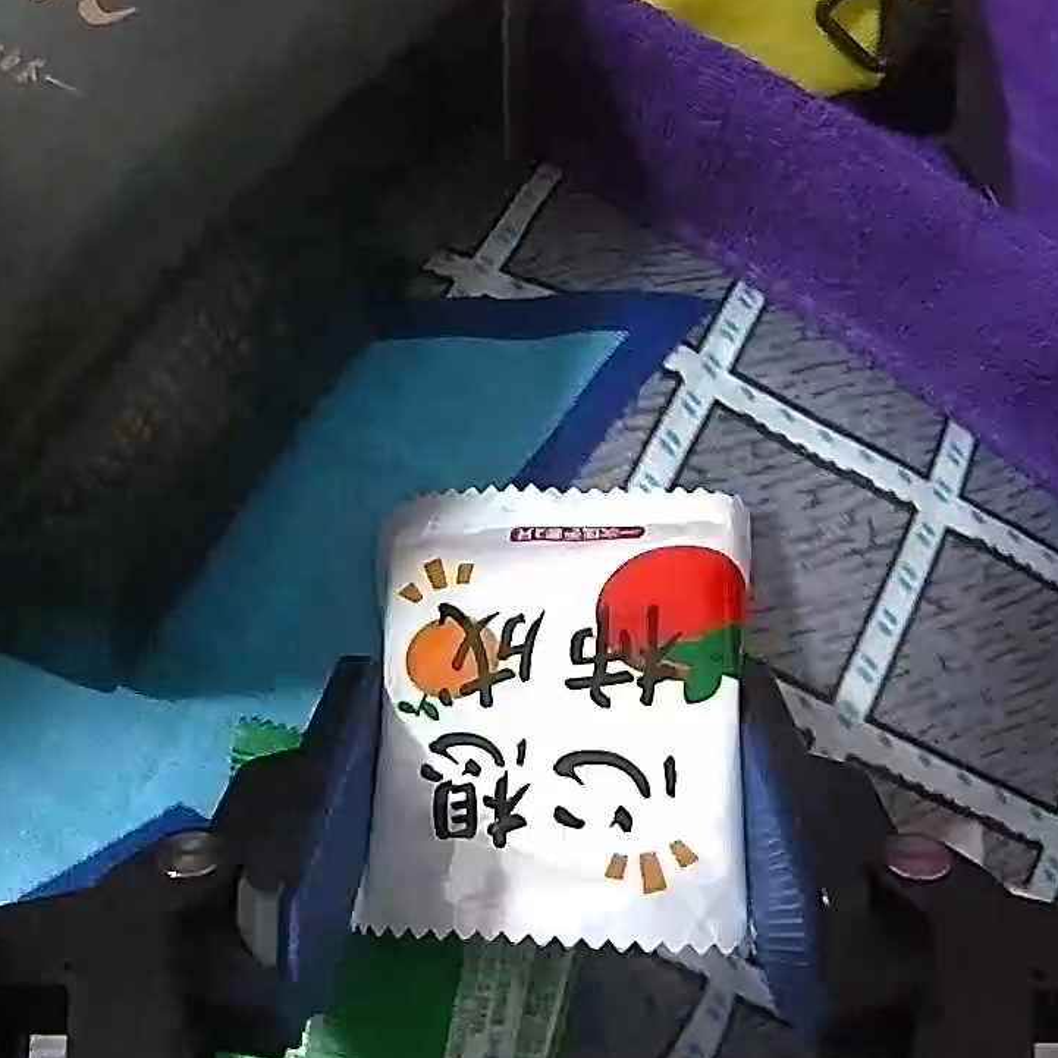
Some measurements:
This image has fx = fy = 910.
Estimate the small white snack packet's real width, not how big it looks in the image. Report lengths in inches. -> 1.7
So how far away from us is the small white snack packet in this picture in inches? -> 4.4
